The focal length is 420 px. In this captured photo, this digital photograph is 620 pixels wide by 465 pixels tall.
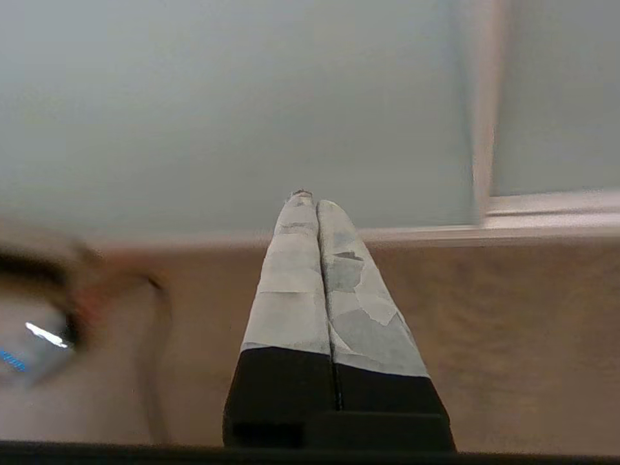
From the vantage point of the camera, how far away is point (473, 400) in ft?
2.202

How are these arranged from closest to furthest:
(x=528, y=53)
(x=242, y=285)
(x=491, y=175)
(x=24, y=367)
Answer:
(x=528, y=53) < (x=491, y=175) < (x=242, y=285) < (x=24, y=367)

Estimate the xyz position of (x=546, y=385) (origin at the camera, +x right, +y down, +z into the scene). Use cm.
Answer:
(35.2, 22.9, 64.7)

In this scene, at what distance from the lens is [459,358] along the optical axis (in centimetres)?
69.3

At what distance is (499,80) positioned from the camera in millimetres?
282

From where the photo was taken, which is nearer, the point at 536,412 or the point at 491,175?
the point at 491,175

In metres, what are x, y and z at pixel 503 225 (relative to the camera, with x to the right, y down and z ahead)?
(0.265, -0.009, 0.593)

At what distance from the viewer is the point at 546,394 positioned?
2.114 ft

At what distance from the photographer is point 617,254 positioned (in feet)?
2.156

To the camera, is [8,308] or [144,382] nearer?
[144,382]

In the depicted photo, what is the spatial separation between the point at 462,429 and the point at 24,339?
1.066 meters

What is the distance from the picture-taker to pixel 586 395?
2.066 feet

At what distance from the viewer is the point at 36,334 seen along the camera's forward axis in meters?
1.022

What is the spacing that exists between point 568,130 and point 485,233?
306mm

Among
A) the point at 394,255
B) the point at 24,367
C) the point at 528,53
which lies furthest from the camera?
the point at 24,367

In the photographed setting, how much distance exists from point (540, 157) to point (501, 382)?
0.420 m

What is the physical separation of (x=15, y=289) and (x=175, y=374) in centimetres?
48.2

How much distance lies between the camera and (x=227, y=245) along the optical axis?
0.809 meters

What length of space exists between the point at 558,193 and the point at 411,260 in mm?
316

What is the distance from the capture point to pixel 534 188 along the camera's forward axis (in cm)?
45.4

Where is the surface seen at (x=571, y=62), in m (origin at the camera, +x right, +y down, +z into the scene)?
(0.166, -0.108, 0.277)

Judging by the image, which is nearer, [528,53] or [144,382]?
[528,53]

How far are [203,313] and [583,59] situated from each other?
2.527 feet
